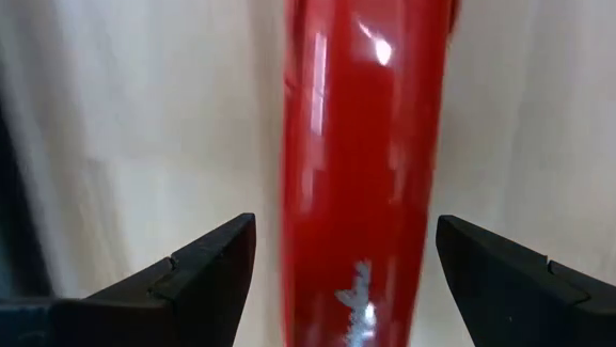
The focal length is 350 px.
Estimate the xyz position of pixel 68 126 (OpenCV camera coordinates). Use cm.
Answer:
(-8.7, -1.7, 12.8)

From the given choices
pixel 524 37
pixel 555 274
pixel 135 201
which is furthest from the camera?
pixel 135 201

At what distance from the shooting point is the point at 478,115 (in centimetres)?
12.3

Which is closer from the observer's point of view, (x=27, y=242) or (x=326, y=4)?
(x=326, y=4)

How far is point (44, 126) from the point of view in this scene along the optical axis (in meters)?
0.128

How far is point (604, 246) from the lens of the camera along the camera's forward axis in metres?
0.137

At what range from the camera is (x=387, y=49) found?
0.227 ft

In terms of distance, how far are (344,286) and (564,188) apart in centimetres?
10.7

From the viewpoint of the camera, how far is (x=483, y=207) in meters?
0.133

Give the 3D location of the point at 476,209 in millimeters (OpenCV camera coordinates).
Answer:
(67, 14, 134)

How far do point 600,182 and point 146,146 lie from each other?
0.174 m

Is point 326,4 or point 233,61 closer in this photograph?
point 326,4

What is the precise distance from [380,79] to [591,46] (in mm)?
97

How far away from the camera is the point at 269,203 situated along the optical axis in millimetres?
135

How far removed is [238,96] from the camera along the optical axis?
0.406 ft

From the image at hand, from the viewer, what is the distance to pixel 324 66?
71mm

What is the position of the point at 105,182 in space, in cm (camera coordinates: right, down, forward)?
(-7.8, 0.3, 13.4)

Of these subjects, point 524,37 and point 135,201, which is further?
point 135,201

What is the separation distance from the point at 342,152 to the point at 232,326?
5.0cm

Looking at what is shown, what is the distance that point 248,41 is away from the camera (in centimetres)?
11.8

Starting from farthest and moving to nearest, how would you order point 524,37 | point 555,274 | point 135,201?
1. point 135,201
2. point 524,37
3. point 555,274

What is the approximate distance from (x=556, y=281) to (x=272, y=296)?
4.33 inches
